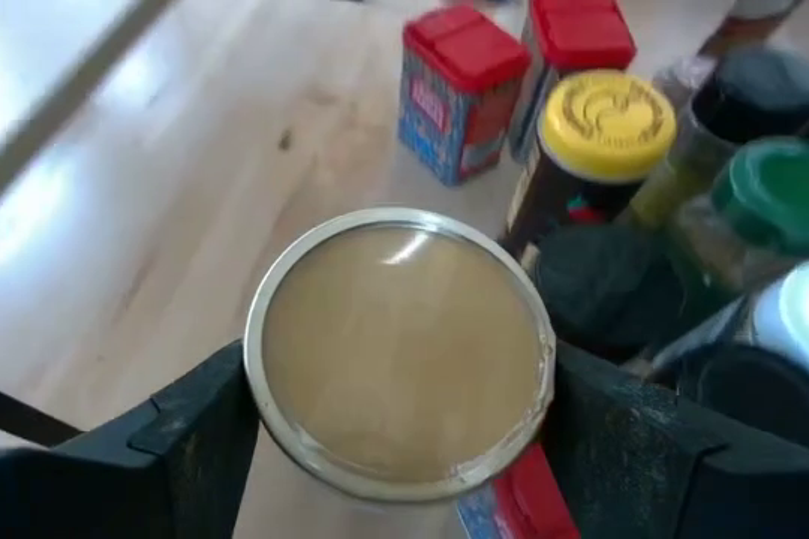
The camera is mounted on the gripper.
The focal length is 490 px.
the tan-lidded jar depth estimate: 9.4 centimetres
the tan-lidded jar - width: 5.7 centimetres
